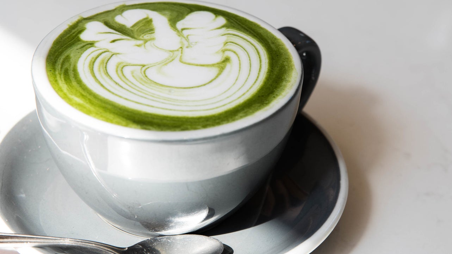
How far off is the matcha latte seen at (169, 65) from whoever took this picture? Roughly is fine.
Roughly 47 centimeters from the viewpoint.
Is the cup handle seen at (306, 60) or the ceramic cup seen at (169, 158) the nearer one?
Should be the ceramic cup.
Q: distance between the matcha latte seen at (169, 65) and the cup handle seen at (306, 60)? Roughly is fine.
Somewhere around 7 centimeters.
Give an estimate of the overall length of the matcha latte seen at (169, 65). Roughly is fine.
It comes to about 10 centimeters.
